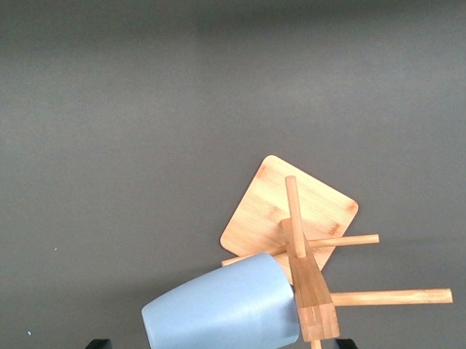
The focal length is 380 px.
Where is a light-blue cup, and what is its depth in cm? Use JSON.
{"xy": [232, 315], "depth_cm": 26.6}
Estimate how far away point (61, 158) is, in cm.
59.8
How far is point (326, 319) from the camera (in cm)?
25.0
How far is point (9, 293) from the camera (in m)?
0.638
